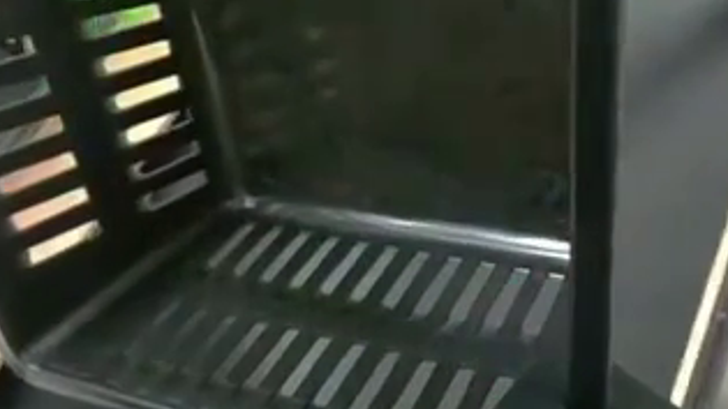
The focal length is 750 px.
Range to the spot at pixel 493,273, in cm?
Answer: 15.6 centimeters
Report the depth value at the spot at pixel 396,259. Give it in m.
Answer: 0.164 meters
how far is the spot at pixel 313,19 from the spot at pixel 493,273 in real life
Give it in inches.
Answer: 2.6 inches
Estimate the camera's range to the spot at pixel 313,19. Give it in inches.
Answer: 6.5 inches
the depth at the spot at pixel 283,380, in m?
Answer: 0.136 meters
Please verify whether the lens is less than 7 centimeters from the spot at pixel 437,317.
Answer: No
